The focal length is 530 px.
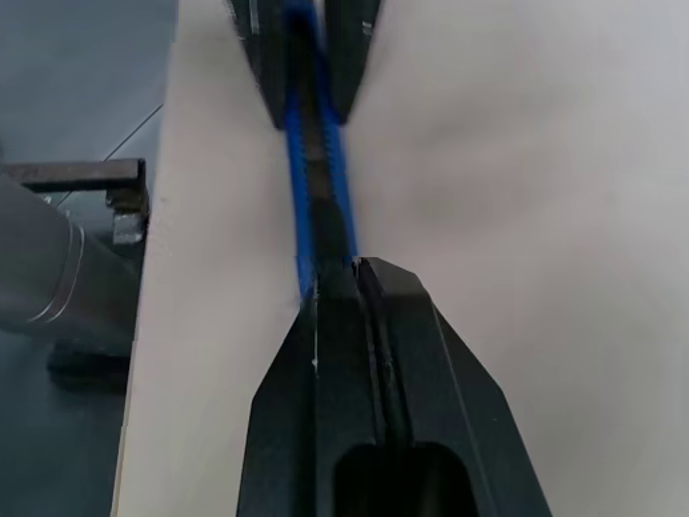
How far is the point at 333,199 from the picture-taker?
12.2cm

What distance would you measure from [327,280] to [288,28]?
0.313ft

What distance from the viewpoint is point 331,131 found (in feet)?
0.445

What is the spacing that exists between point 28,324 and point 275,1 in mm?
347

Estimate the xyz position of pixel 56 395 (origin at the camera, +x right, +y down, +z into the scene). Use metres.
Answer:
(-0.429, 0.204, 0.780)

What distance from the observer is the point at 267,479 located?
0.057 m

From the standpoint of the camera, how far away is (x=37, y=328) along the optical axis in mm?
391

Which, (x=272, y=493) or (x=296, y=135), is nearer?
(x=272, y=493)

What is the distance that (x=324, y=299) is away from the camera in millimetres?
74

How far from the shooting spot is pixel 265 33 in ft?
0.423

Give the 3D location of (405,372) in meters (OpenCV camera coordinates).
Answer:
(0.007, 0.014, 0.065)

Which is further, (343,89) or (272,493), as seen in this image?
(343,89)

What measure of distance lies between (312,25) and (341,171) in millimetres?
48

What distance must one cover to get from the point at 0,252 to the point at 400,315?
33.1 cm

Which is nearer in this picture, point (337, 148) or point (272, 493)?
point (272, 493)

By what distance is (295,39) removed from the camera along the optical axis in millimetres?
145

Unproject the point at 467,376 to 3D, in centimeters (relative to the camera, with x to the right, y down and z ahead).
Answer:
(1.5, 1.5, 6.6)

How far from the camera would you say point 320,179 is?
0.127 m

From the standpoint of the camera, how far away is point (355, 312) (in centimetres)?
7.2

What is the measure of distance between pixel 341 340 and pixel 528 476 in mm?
26
